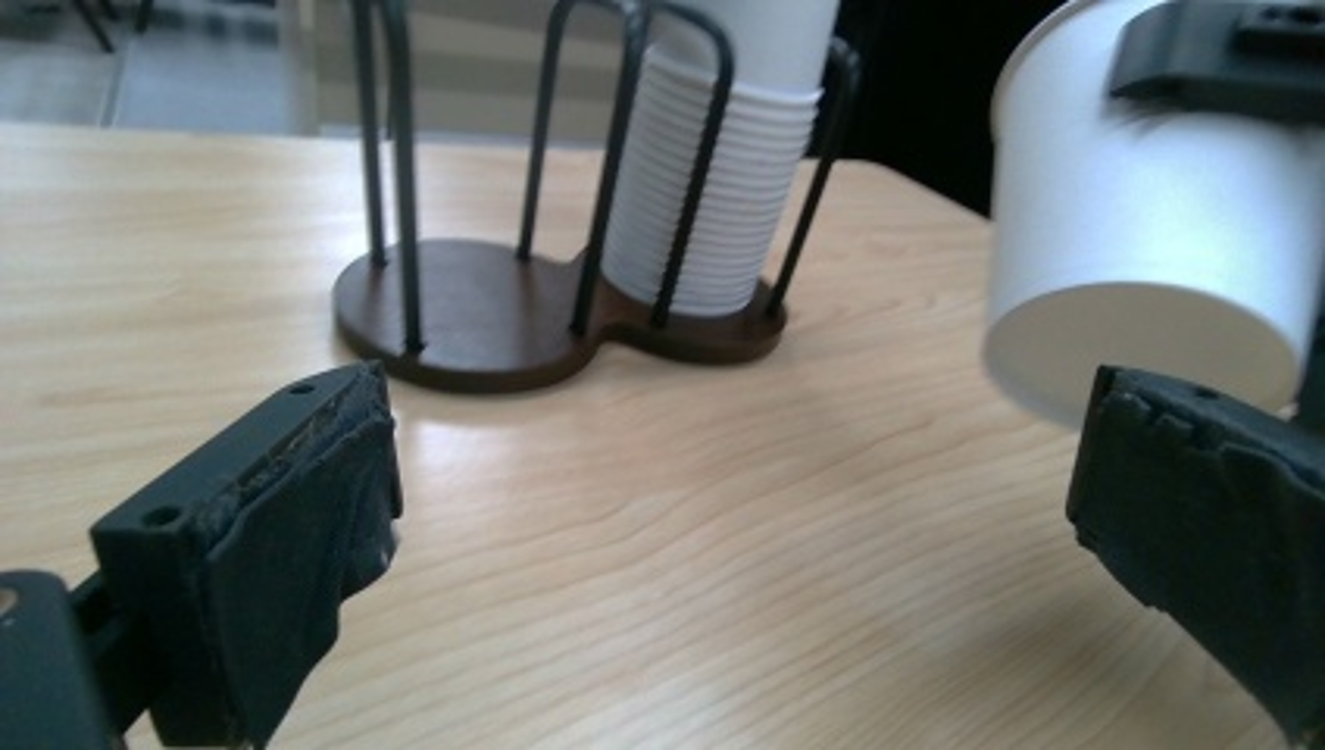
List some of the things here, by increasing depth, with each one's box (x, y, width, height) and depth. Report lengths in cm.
- white paper cup: [984, 0, 341, 425], 12.2 cm
- dark wooden cup holder: [334, 0, 525, 394], 26.6 cm

